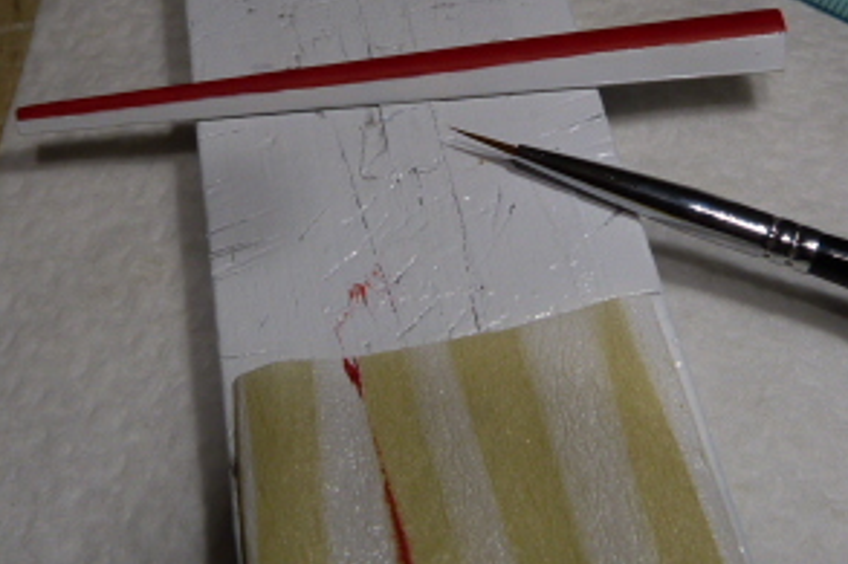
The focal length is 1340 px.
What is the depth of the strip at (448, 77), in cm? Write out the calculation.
Endpoints: (16, 116), (785, 39)
Physical size ~ 8.6 cm
Apparent size = sqrt((785 - 16)**2 + (116 - 39)**2) = 773 px
Distance = focal length * physical size / apparent size = 1340 * 8.6 / 773 = 14.9 cm
